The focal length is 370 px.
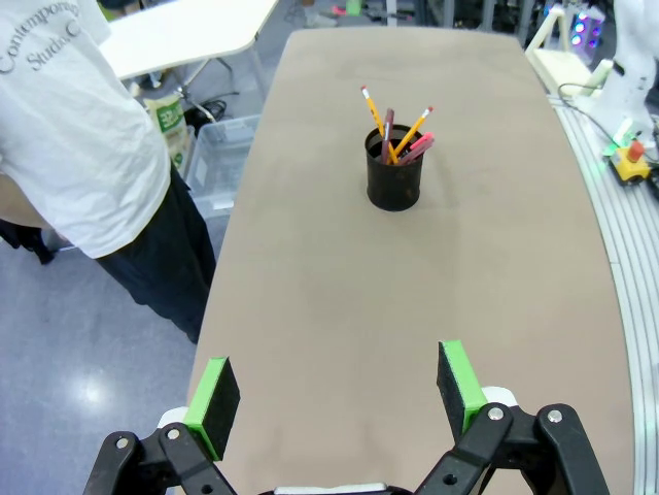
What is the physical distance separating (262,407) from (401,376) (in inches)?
6.87

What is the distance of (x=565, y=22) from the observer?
40.97 inches

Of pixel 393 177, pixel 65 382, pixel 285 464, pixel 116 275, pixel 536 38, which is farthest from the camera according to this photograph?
pixel 65 382

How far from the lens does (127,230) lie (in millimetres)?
689

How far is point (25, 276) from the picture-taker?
1729mm

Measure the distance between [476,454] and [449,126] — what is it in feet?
2.129

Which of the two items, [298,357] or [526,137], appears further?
[526,137]

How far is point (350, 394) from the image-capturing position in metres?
0.428

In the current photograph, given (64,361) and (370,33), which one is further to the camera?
(64,361)

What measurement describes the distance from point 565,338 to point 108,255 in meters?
0.860

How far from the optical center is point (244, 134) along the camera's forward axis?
191.8 cm

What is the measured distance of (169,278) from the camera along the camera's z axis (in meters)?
0.857

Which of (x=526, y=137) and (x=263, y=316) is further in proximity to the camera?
(x=526, y=137)

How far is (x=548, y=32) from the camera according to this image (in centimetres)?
108.1

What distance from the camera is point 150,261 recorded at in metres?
0.785

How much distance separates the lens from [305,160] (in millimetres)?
624

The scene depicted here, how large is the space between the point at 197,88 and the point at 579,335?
2.724m

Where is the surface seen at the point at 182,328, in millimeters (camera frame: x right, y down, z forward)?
(-484, 237, 1111)

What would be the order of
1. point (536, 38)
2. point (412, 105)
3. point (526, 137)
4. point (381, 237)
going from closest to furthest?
point (381, 237) < point (526, 137) < point (412, 105) < point (536, 38)

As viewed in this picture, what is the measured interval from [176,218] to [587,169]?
38.81 inches

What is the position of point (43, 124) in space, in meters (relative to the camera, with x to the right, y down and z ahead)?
(-0.477, -0.213, 0.453)

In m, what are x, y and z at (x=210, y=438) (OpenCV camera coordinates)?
(-0.039, 0.058, 0.104)

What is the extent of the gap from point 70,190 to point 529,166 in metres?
0.828
